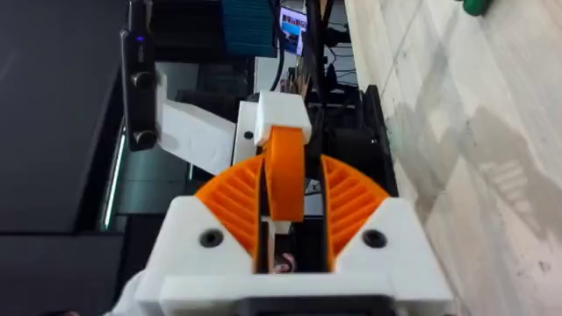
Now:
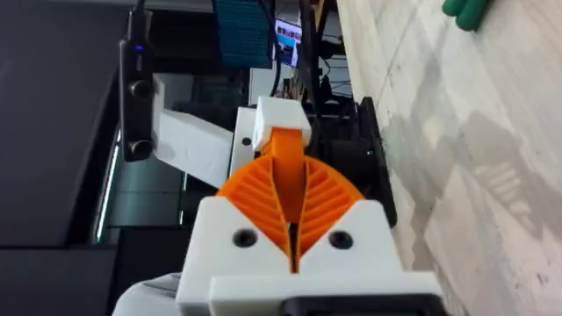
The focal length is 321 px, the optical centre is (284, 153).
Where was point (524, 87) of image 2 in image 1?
[532, 74]
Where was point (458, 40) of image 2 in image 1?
[466, 26]
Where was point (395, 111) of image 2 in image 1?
[400, 100]
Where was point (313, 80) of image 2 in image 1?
[319, 69]
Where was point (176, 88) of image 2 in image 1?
[180, 77]
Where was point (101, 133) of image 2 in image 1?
[107, 122]
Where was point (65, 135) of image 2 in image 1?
[72, 124]
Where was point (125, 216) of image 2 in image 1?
[132, 204]
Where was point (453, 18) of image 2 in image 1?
[460, 3]
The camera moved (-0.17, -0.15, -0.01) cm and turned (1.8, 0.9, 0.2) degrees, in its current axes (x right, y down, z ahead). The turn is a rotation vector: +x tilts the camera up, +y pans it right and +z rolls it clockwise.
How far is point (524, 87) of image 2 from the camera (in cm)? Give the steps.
Match in image 1: (532, 74)
Lens distortion: small
Without the rotation = (532, 74) rotated by (-1.8, -0.9, -0.2) degrees = (522, 85)
Parallax in x = 522 - 524 = -2 px, too small to triangulate
Estimated depth ~ 21.3 cm
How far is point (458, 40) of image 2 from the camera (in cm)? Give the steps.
Match in image 1: (466, 26)
Lens distortion: small
Without the rotation = (466, 26) rotated by (-1.8, -0.9, -0.2) degrees = (457, 38)
Parallax in y = 38 - 40 = -2 px, too small to triangulate
Estimated depth ~ 28.6 cm
